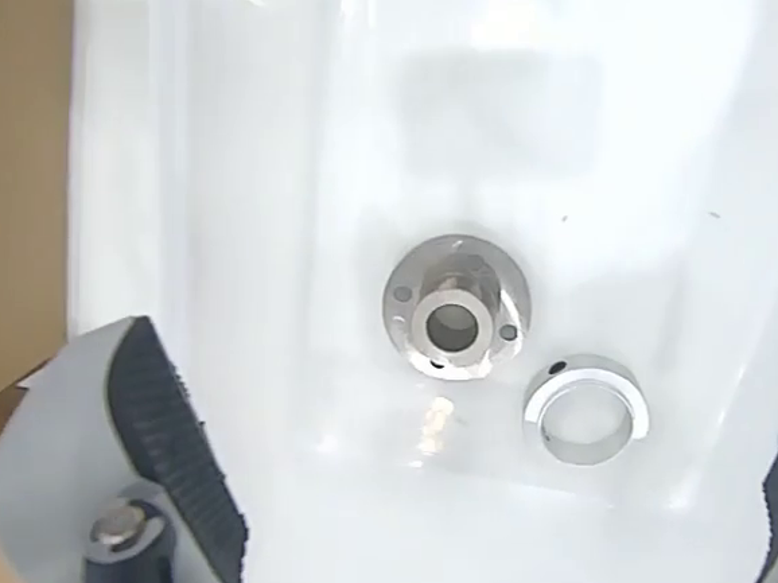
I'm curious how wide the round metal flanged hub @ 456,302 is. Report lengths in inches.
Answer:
roughly 2.2 inches
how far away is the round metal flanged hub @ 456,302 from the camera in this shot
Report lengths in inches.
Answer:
roughly 8.8 inches
